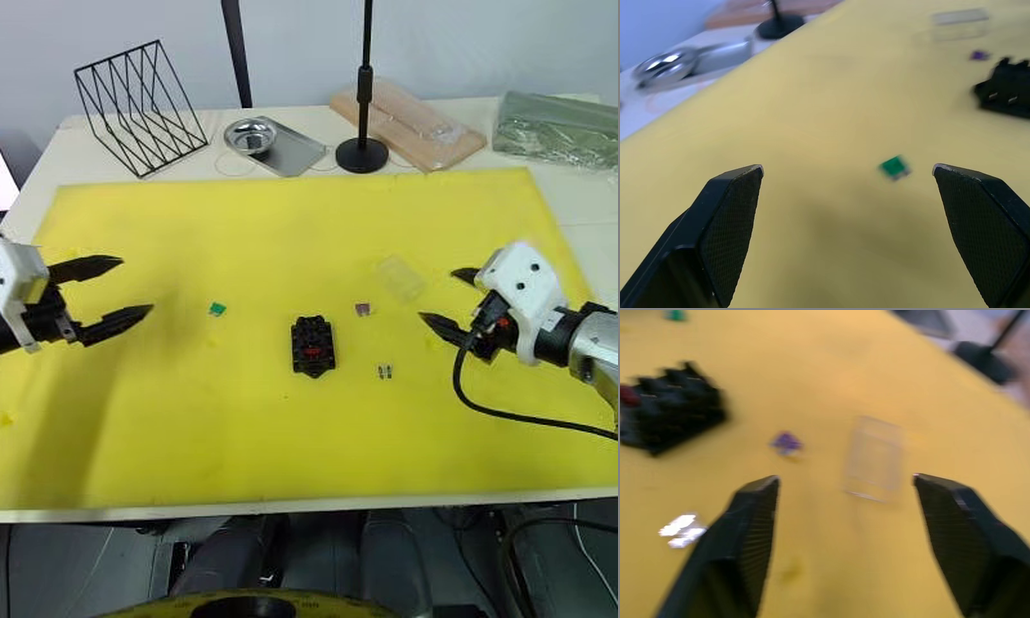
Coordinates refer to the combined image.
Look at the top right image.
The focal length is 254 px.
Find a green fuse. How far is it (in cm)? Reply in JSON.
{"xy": [896, 167], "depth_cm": 19.9}
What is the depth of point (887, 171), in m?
0.197
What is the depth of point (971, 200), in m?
0.076
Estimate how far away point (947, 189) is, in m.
0.092
